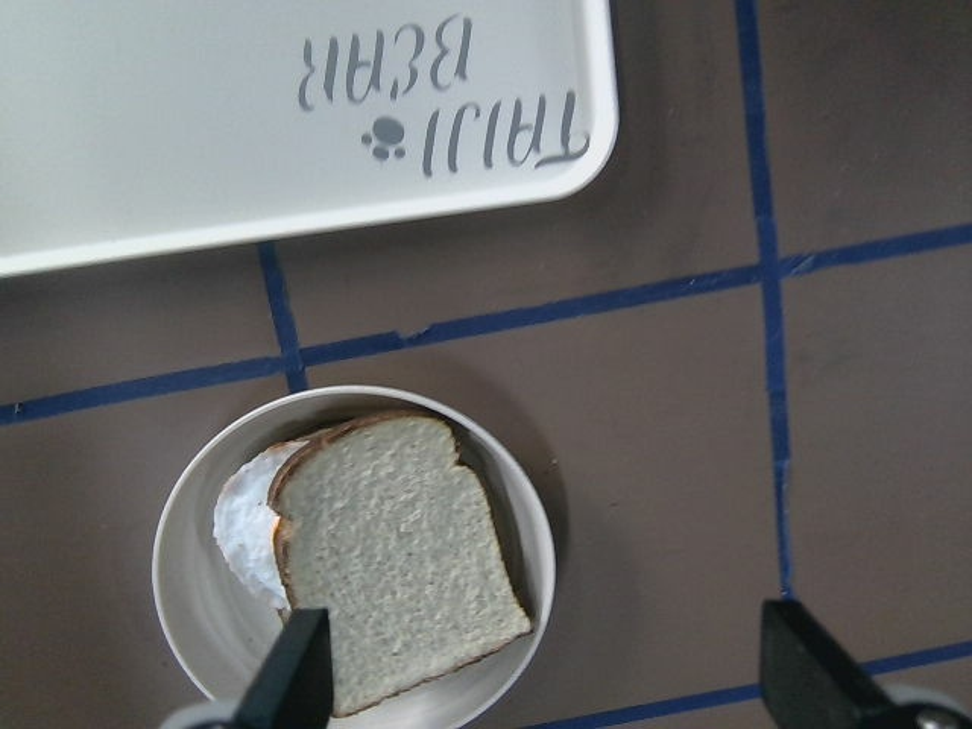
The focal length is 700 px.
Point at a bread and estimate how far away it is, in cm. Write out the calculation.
Location: (386, 542)
Edge pixels: (287, 593), (490, 511)
Span in the image = sqrt((490 - 287)**2 + (593 - 511)**2) = 219 px
True span ~ 10.1 cm
Depth = focal length * true span / span in the image = 700 * 10.1 / 219 = 32.3 cm
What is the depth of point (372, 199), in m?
0.34
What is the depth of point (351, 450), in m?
0.32
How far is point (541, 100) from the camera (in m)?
0.33
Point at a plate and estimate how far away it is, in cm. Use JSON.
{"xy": [220, 631], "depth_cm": 36.8}
